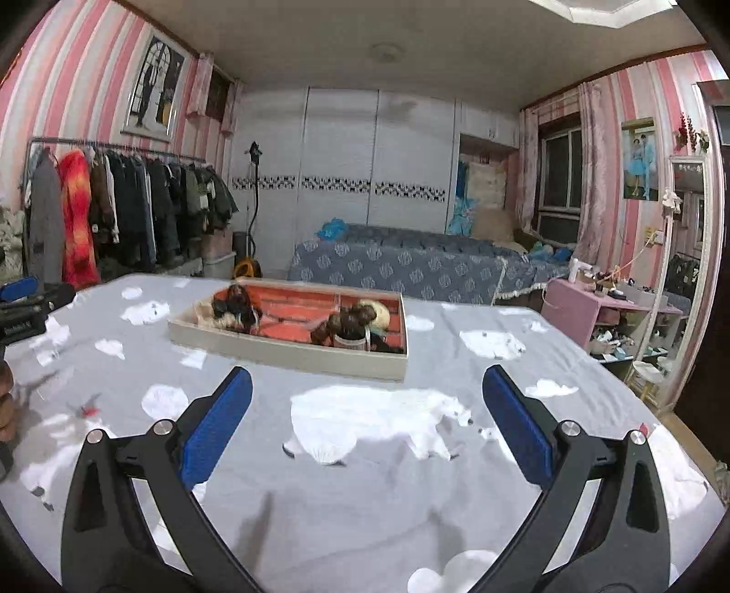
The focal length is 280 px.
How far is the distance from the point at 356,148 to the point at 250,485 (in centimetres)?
368.5

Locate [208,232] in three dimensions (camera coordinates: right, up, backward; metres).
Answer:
(-1.528, 0.566, -2.419)

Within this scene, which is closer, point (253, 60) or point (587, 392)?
point (587, 392)

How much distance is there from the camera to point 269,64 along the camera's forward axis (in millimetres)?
2459

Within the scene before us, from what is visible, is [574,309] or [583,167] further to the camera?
[583,167]

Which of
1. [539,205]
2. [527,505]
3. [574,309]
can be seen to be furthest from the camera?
[539,205]

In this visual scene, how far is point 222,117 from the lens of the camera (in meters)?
2.87

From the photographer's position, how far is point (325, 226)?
9.984 feet

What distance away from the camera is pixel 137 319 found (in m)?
0.37

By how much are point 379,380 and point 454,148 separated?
3.71m

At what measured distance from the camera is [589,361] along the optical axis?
1.071 feet

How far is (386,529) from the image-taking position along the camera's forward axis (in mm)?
133

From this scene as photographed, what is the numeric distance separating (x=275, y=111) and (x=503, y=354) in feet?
12.93

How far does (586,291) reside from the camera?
1.35m

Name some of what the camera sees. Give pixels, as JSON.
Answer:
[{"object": "pink side table", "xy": [607, 310]}, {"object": "bead bracelet", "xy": [349, 321]}, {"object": "mirror", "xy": [680, 283]}]

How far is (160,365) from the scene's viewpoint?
27.7 cm

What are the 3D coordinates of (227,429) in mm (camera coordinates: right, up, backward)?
(-46, -47, -79)

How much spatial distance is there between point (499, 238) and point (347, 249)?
268.1cm
